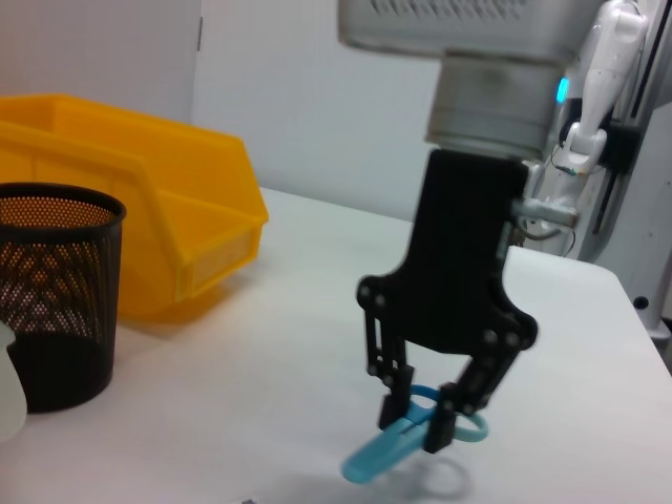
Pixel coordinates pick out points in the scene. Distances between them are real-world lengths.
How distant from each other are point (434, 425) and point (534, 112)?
6.30 inches

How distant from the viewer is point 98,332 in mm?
354

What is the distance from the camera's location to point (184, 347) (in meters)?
0.440

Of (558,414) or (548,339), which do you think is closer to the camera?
(558,414)

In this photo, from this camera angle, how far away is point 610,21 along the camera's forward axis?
5.702ft

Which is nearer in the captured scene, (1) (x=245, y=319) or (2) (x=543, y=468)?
(2) (x=543, y=468)

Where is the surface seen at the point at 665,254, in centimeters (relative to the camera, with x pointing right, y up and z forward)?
(104.4, 0.1, 200.5)

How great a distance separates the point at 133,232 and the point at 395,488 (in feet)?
0.758

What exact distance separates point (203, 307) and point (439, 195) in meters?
0.278

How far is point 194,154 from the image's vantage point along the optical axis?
538 millimetres

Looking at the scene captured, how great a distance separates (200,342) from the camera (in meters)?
0.451

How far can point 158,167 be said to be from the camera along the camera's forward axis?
55.1 centimetres

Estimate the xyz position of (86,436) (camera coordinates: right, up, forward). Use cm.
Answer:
(-12.7, -9.5, 33.8)

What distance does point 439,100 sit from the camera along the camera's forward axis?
0.272 meters

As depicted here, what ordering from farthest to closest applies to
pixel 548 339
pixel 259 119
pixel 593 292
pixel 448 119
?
pixel 259 119 → pixel 593 292 → pixel 548 339 → pixel 448 119

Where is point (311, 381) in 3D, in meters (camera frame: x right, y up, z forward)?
(-0.012, -0.085, 0.428)

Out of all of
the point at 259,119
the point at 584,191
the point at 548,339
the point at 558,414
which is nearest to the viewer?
the point at 558,414

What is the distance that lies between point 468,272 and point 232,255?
25.8cm

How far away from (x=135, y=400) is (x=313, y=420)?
105 millimetres

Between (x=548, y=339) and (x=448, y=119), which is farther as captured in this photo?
(x=548, y=339)

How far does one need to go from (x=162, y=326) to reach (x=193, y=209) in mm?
124

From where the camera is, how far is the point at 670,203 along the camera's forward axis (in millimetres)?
1953

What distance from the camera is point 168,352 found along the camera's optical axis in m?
0.431
